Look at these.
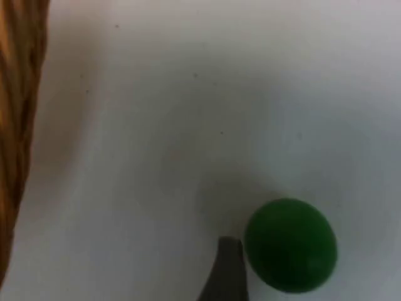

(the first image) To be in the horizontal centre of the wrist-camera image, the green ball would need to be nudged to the left.
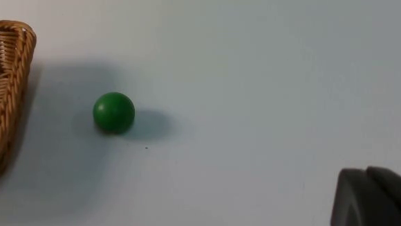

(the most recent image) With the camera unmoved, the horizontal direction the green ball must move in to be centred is right.
